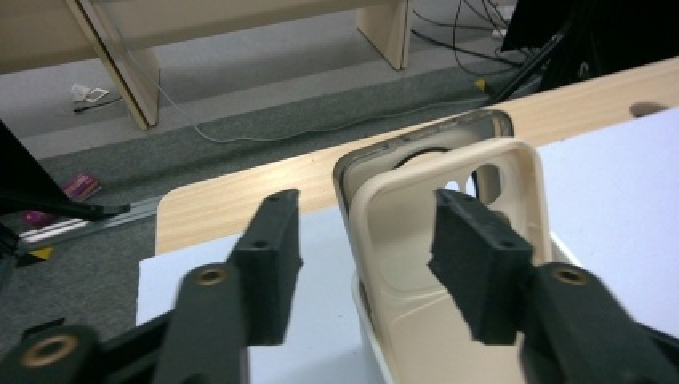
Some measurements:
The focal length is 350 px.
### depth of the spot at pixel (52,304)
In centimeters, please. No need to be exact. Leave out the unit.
104

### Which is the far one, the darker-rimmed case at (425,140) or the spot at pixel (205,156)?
spot at pixel (205,156)

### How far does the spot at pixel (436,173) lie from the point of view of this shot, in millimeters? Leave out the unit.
131

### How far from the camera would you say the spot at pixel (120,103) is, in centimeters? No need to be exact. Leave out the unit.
168

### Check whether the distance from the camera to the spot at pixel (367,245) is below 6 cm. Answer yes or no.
No.

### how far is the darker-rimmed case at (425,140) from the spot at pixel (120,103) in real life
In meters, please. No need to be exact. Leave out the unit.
1.93

